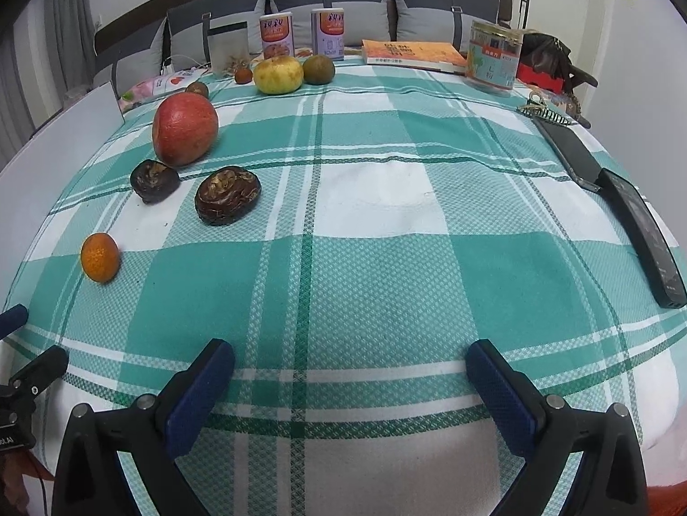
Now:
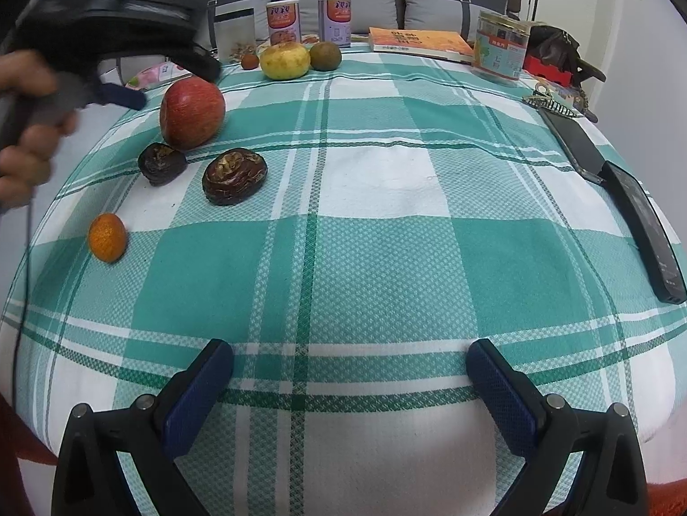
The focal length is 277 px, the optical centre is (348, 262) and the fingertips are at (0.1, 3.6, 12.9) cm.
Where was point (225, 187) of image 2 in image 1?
[218, 207]
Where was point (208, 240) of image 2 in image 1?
[202, 262]
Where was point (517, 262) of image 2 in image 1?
[518, 278]
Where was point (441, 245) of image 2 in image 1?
[440, 264]
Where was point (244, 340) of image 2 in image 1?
[240, 366]
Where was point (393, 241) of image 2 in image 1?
[392, 261]
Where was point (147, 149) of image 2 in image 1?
[140, 166]
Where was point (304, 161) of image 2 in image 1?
[299, 178]
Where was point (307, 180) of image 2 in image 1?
[302, 199]
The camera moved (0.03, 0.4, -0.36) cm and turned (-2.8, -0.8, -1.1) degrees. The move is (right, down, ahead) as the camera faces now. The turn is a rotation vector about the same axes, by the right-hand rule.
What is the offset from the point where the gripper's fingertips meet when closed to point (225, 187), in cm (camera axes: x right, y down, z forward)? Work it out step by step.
In image 1: (218, 207)
Lens distortion: too large to triangulate
Estimated depth ≈ 14.9 cm
Right of the camera ≈ -7.4 cm
Down from the camera ≈ -4.4 cm
From the fingertips = (right, down, depth) - fingertips = (-7.4, -4.4, 14.9) - (0.1, 3.6, 12.9) = (-7.5, -8.0, 2.0) cm
Would closing now pinch that exact spot? no
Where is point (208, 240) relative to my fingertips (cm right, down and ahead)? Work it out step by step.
In image 1: (202, 262)
Lens distortion: too large to triangulate
Estimated depth ≈ 14.4 cm
Right of the camera ≈ -8.1 cm
Down from the camera ≈ -1.2 cm
From the fingertips = (right, down, depth) - fingertips = (-8.1, -1.2, 14.4) - (0.1, 3.6, 12.9) = (-8.2, -4.8, 1.5) cm
Would closing now pinch that exact spot? no
